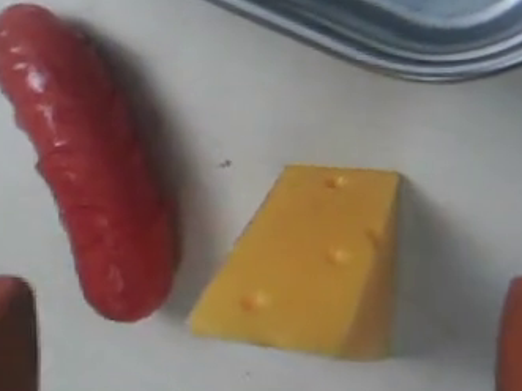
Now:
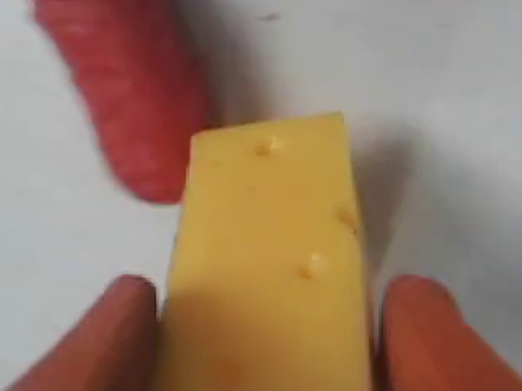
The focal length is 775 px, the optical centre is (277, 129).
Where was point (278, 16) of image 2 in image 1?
[231, 163]
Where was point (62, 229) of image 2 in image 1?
hidden
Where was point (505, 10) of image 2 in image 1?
[403, 160]
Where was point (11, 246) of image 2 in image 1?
out of view
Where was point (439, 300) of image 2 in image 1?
on the gripper
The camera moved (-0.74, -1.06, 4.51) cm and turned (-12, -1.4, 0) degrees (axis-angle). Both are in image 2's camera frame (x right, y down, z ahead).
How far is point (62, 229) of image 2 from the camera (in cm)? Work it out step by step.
Match in image 1: hidden, so can't triangulate
Depth by eye ≈ 20.8 cm
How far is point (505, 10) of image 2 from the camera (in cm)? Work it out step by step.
Match in image 1: (403, 160)
Lens distortion: small
With the camera's turn undone = (403, 160) rotated by (12, 1.4, 0) degrees = (424, -4)
Disparity in x = 424 − 505 = -81 px
Pixels from centre = 424 − 277 = 147 px
Depth = (focal length × move right − pixels from centre × move ahead) ÷ disparity = (775 × (-0.74) − 147 × 4.51) ÷ (-81) = (-573.5 − 662.97) ÷ (-81) = -1236.47 ÷ (-81) = 15.3 cm
